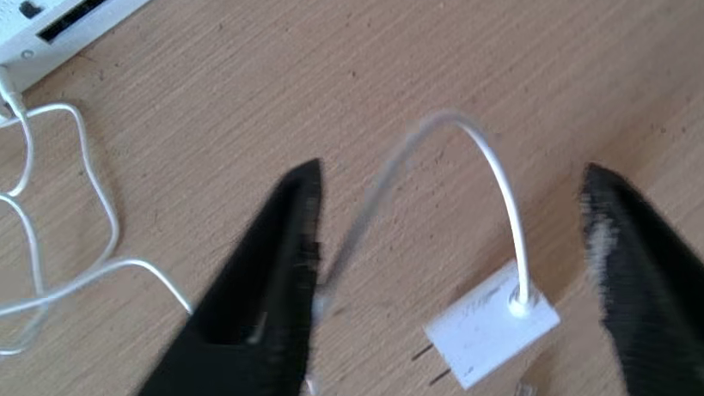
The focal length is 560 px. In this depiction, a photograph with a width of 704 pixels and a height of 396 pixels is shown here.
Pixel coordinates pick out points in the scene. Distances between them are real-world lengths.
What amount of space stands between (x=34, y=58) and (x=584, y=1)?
290mm

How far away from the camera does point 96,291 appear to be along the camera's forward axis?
0.997 ft

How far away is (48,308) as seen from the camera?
0.308m

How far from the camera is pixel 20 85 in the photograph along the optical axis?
1.059 feet

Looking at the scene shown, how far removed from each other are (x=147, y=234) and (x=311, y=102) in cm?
11.1

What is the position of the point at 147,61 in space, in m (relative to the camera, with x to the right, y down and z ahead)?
(-0.115, -0.077, 0.329)

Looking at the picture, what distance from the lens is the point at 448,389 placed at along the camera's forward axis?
25.2 centimetres

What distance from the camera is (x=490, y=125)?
276 mm

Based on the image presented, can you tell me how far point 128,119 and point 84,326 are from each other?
0.372 feet

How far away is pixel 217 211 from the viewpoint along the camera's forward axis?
29.9cm

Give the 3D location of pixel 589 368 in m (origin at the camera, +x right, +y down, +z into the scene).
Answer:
(0.106, 0.076, 0.240)

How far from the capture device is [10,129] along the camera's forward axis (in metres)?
0.332

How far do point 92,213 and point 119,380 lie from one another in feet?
0.295

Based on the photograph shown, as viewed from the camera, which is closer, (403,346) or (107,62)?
(403,346)

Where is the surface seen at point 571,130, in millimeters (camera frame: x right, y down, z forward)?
(108, -33, 266)

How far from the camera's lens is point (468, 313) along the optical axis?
256 millimetres

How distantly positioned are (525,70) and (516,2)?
40 millimetres

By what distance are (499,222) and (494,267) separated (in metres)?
0.022

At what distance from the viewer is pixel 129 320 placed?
29.6cm
